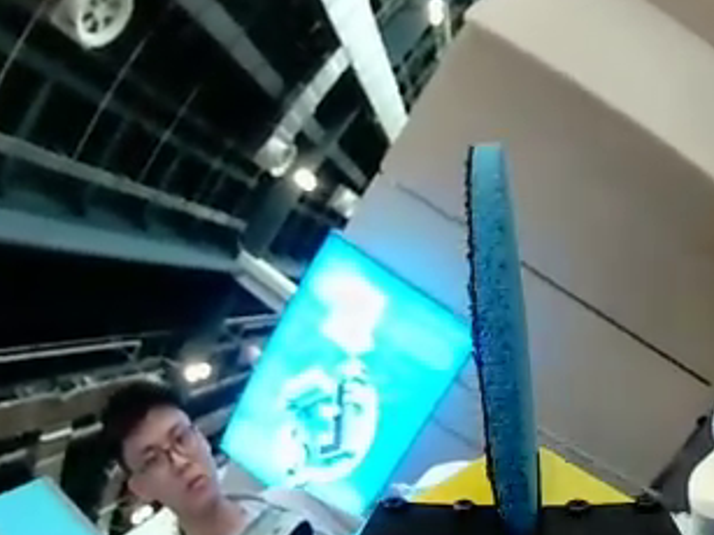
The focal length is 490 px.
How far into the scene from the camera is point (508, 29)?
62.16 inches

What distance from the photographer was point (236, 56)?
5.414 m

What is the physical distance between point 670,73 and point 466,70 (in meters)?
0.826

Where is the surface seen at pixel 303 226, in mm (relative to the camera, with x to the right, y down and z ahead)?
(-867, -631, 7774)

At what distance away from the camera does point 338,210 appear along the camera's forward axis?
7.745 meters

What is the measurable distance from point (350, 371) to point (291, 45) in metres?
5.538

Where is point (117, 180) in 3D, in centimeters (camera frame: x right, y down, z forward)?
(-299.8, -100.2, 540.8)

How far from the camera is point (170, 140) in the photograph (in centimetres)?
579.8

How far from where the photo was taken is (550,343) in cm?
184.4

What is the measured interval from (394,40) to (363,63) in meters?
0.797

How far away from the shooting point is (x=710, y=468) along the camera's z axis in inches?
15.28

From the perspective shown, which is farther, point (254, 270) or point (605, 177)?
point (254, 270)

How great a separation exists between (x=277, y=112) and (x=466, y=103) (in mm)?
4928

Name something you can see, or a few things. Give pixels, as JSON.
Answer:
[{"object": "insole", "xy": [496, 375]}]

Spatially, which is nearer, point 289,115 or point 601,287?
point 601,287

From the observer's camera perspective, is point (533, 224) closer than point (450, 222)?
Yes

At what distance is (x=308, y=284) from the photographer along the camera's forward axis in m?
1.780

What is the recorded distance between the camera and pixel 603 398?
178.8 cm
